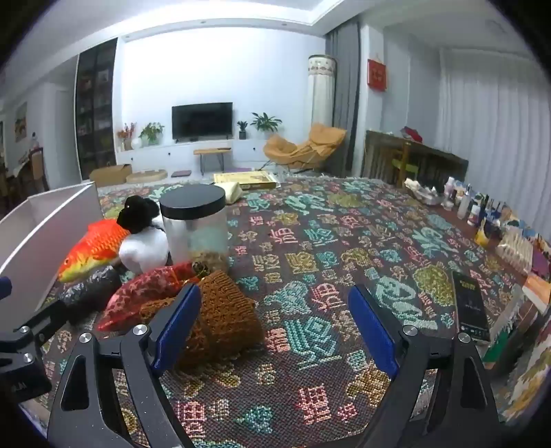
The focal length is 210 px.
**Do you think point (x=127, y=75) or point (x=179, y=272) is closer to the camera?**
point (x=179, y=272)

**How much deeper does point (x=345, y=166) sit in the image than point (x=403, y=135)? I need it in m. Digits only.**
0.58

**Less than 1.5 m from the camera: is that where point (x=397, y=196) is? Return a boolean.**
true

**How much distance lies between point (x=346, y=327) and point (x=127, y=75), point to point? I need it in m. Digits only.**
3.78

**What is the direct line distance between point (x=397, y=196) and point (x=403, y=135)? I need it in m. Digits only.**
2.07

